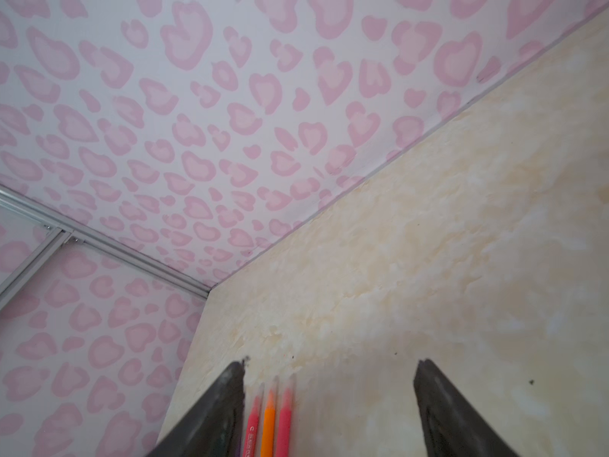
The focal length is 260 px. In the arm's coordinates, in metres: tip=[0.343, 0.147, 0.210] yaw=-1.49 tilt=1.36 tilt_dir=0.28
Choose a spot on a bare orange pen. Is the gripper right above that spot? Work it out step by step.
Bare orange pen: pixel (270, 410)
Where the gripper would land: (506, 447)
Error right in the picture ≈ -0.288 m
Error up in the picture ≈ 0.070 m
Picture right, in the arm's axes = (cos(yaw), sin(yaw)) = (cos(-1.49), sin(-1.49)) = (0.081, -0.997)
Picture up, in the arm's axes = (-sin(yaw), cos(yaw)) = (0.997, 0.081)
Move = error right × picture right + error up × picture up = -0.288 × (0.081, -0.997) + 0.070 × (0.997, 0.081) = (0.046, 0.293) m
Target = tip + move = (0.343, 0.147) + (0.046, 0.293) = (0.389, 0.440) m
Length of the move = √(0.046² + 0.293²) = 0.297 m
Lined up (within 0.02 m)? 0.297 ≥ 0.02, so no
